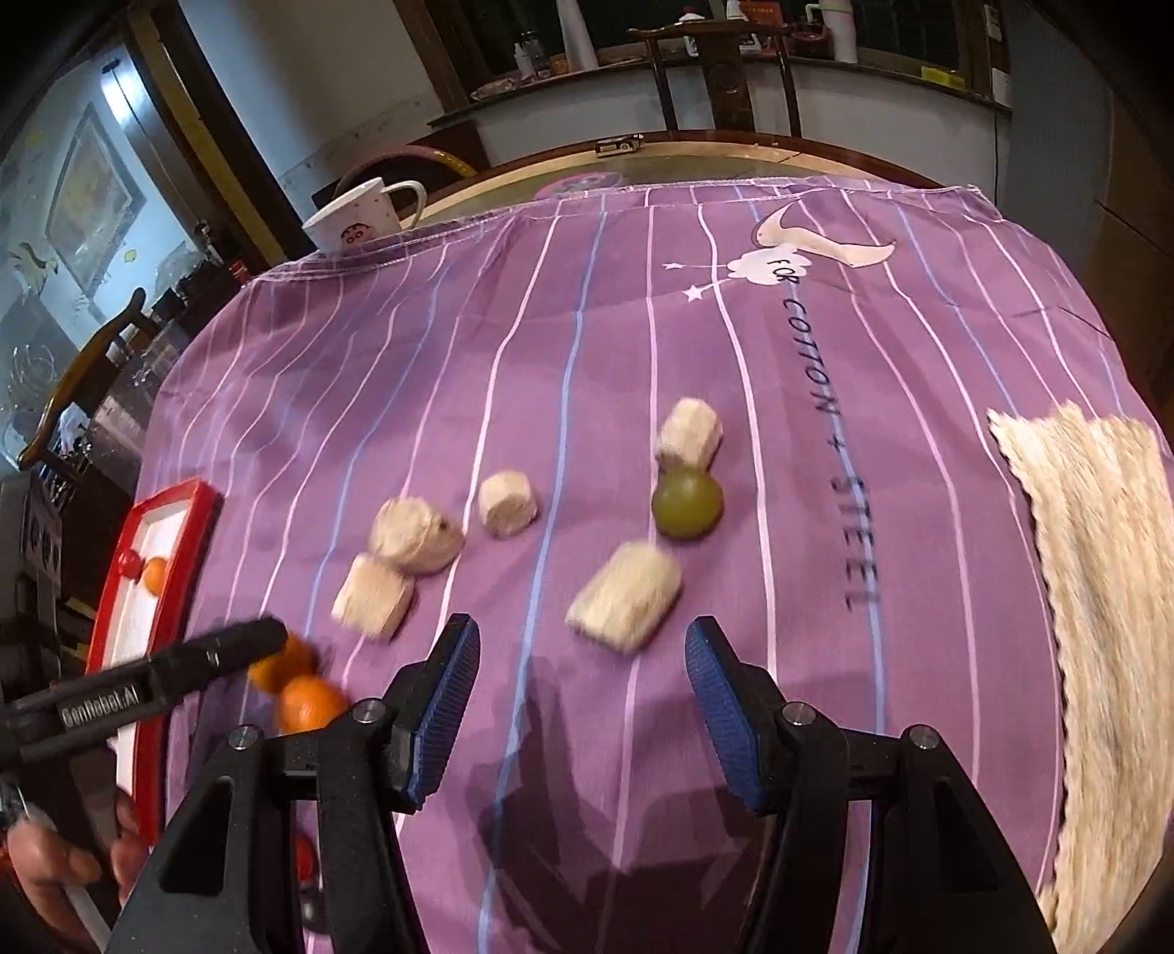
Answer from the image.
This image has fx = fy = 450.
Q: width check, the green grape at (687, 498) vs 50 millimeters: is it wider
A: no
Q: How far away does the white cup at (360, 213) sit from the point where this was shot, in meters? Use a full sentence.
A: Measured from the camera, the white cup at (360, 213) is 0.347 meters away.
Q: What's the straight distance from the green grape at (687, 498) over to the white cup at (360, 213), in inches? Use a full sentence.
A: The real-world distance between the green grape at (687, 498) and the white cup at (360, 213) is approximately 17.2 inches.
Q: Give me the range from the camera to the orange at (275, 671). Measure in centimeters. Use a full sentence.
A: The orange at (275, 671) sits 16.0 centimeters from the camera.
